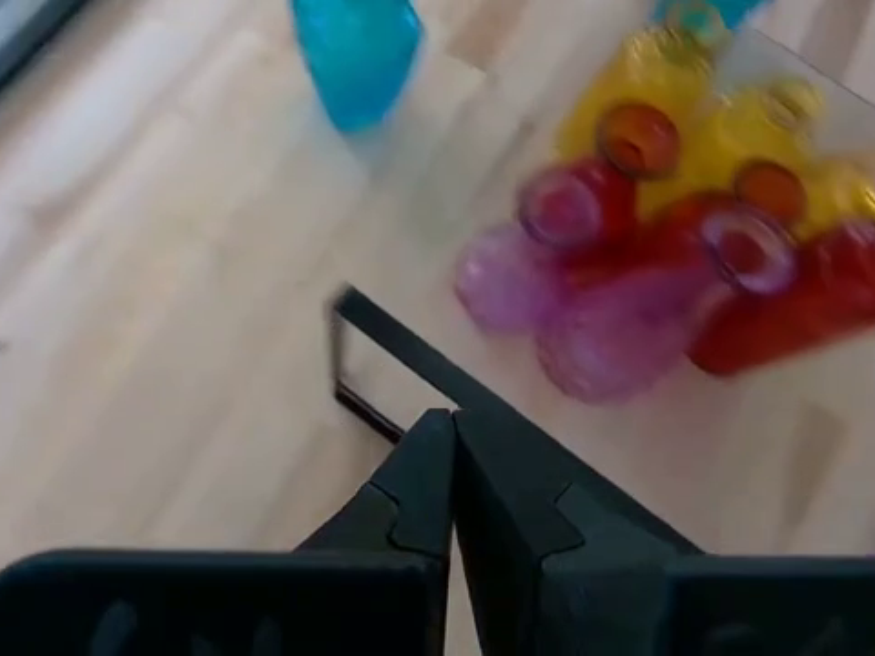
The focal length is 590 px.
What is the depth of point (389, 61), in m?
0.363
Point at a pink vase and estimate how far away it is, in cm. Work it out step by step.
Position in the image: (615, 339)
Opposite edges: (640, 264), (691, 342)
Size in the image = sqrt((691 - 640)^2 + (342 - 264)^2) = 93 px
True size: about 4.6 cm
Distance = focal length * true size / size in the image = 590 * 4.6 / 93 = 29.2 cm
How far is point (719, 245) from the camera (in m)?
0.234
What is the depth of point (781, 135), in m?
0.301
